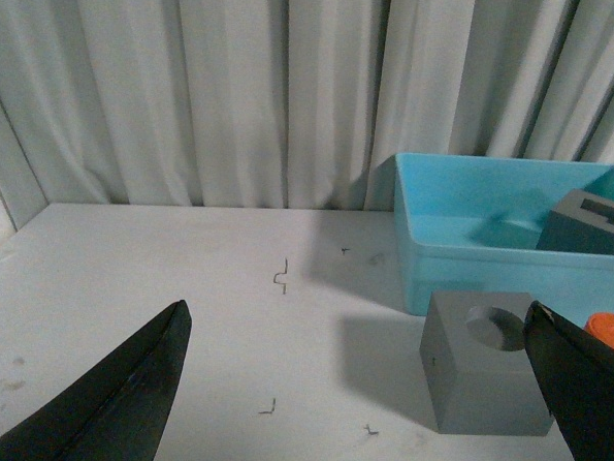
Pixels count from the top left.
What's the left-right separation from the fingertips to the round-recess cube? Roughly is fine.
Answer:
Roughly 12 centimetres right for the round-recess cube.
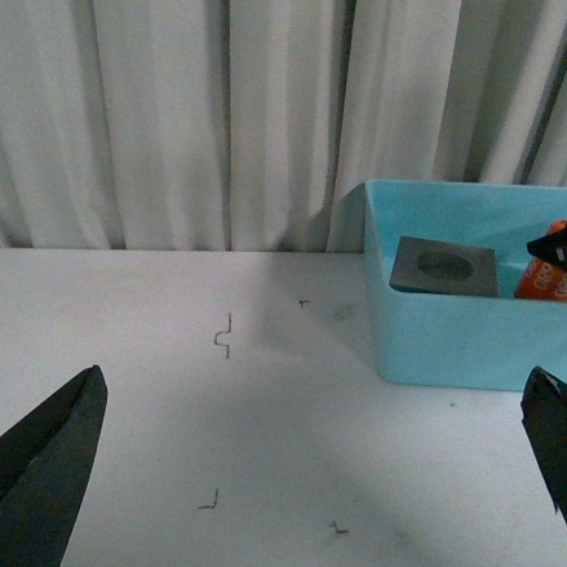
What's the left-right separation from the fingertips to the recessed cube at (441, 265)? Roughly is fine.
Answer:
Roughly 16 centimetres right for the recessed cube at (441, 265).
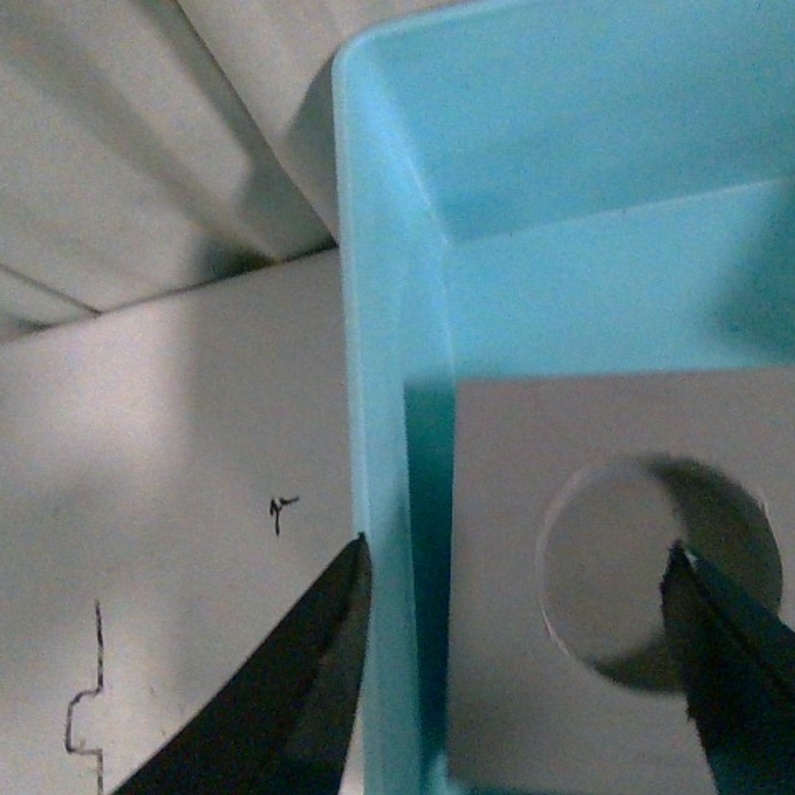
What's the left-right separation from the fingertips to the round-recess cube at (643, 431)? Roughly is fine.
Answer:
Roughly 4 centimetres right for the round-recess cube at (643, 431).
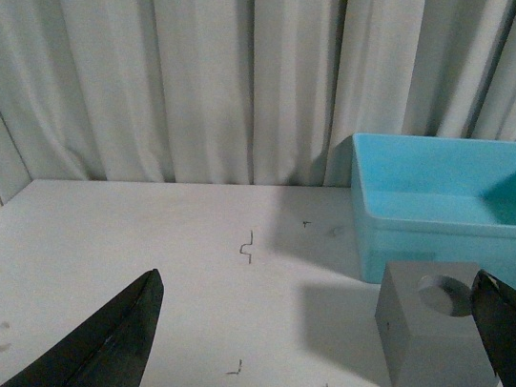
What's the left-right separation from the fingertips to the round-recess cube at (434, 340)? Roughly is fine.
Answer:
Roughly 12 centimetres right for the round-recess cube at (434, 340).
